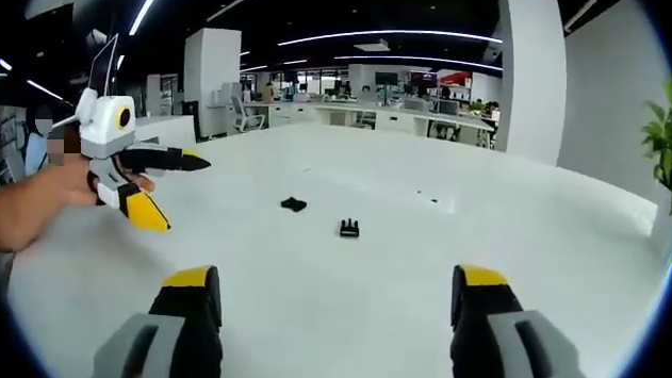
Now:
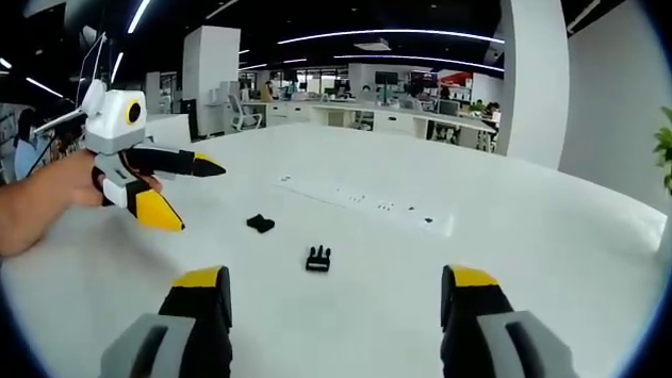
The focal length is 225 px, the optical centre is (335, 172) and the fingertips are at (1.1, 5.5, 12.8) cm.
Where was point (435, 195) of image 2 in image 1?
[438, 189]
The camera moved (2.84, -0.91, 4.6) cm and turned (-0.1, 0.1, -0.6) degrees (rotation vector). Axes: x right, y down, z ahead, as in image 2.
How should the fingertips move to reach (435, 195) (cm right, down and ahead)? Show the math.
Same point in image 1: (438, 189)
Lens distortion: small
Corrected for the turn = (438, 189) rotated by (0.1, -0.1, 0.6) degrees = (437, 190)
Disparity in y = 190 - 195 = -5 px, too small to triangulate
Estimated depth: about 33.1 cm
Right of the camera: about 15.9 cm
Down from the camera: about 3.6 cm
From the fingertips = (right, down, depth) - fingertips = (15.9, 3.6, 33.1) - (1.1, 5.5, 12.8) = (14.8, -1.9, 20.3) cm
Would closing now pinch that exact spot? no
